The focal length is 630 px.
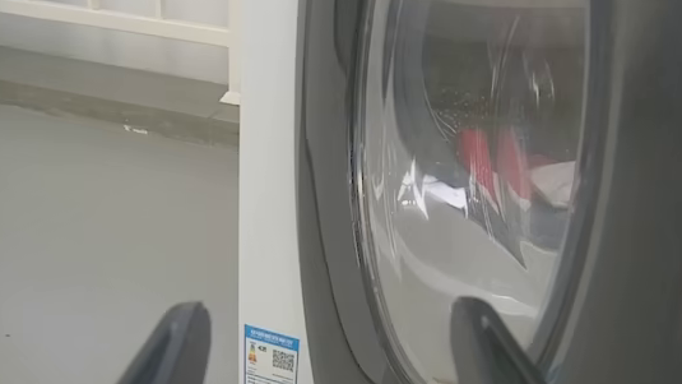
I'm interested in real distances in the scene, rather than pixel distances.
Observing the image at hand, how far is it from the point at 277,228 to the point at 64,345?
40.9 centimetres

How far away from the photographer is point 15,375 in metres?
0.765

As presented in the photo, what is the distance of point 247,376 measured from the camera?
712mm

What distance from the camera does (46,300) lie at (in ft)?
2.951

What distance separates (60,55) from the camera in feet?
5.153

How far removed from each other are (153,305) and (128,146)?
0.592 m

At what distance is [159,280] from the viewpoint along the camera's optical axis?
95.4 centimetres

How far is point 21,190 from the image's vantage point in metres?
1.174

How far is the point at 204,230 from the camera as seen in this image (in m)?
1.093

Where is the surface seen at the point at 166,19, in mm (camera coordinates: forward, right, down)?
(1354, -380, -374)

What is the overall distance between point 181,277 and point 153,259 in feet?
0.242

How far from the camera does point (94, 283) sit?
3.080ft

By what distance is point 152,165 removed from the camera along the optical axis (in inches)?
51.77

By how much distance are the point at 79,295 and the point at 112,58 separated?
0.812m

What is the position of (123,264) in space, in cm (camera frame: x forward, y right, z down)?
(98.6, -35.0, 11.7)

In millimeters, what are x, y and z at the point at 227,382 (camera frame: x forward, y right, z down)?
(783, -145, 243)
